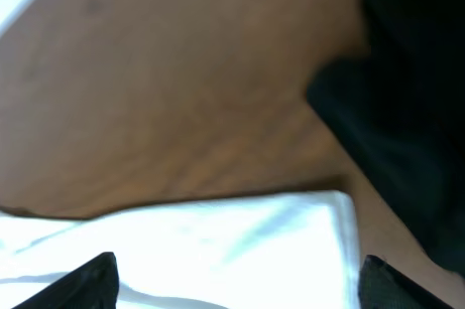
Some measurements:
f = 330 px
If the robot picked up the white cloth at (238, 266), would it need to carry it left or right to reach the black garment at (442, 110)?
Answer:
right
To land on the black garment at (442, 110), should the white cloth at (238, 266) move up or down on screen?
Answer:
up
